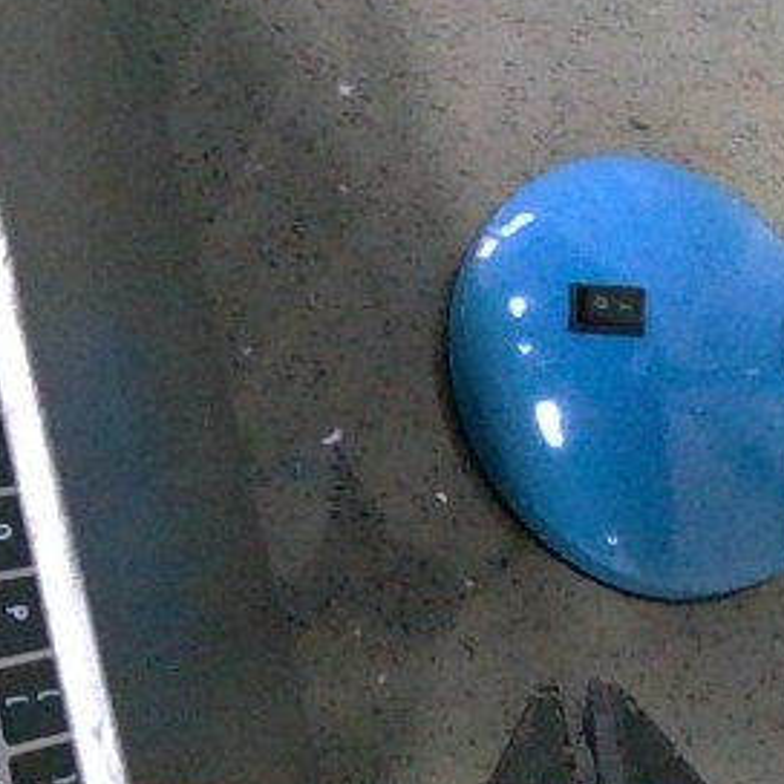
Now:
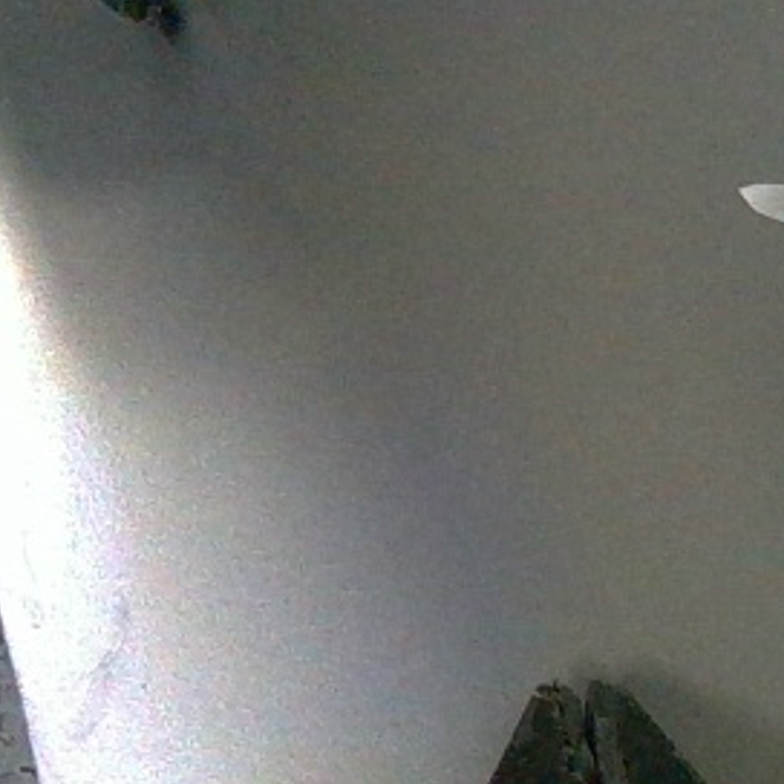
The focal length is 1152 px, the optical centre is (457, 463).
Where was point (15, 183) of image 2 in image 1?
out of view
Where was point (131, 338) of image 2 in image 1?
out of view
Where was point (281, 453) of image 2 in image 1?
out of view
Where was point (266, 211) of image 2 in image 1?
out of view
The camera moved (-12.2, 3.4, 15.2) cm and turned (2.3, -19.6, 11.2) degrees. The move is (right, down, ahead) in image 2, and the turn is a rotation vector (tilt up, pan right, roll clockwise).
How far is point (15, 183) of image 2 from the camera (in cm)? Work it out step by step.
Same point in image 1: out of view, so can't triangulate
Estimated depth ~ 12.9 cm
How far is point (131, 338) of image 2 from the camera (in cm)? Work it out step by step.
Same point in image 1: out of view, so can't triangulate
Estimated depth ~ 11.9 cm
